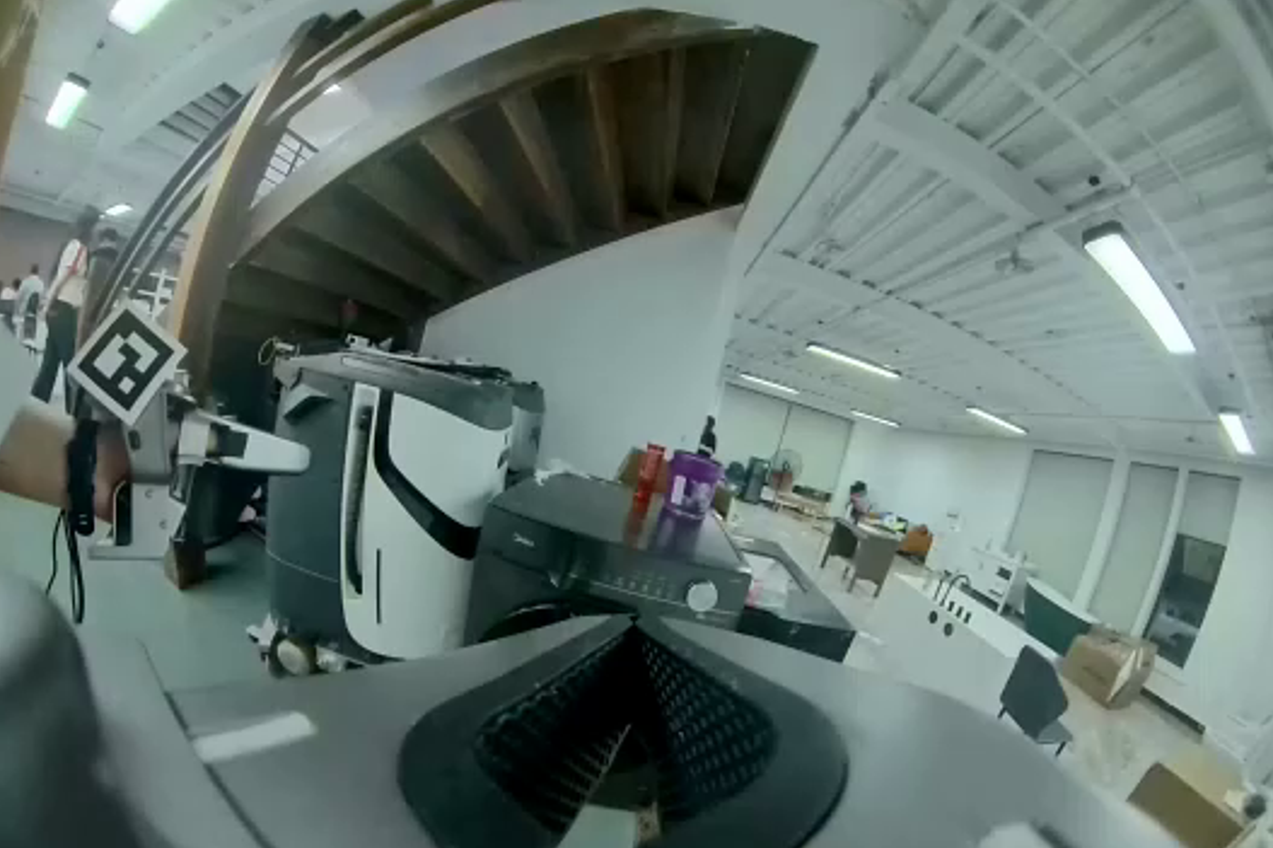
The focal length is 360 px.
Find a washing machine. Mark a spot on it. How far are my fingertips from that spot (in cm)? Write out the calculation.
Where the fingertips would meet: pixel (616, 611), depth ~ 10.7 cm
Washing machine: pixel (571, 547), depth ~ 71.0 cm
Forward = object depth - fingertip depth = 71.0 - 10.7 = 60.3 cm
Right of the fingertips ~ -12.9 cm
Down from the fingertips ~ 16.4 cm
Distance = sqrt(forward**2 + right**2 + down**2) = sqrt(60.3**2 + (-12.9)**2 + 16.4**2) = 63.8 cm
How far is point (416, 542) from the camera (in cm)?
85.6
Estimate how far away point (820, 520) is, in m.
6.119
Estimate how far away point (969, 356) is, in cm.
280.9
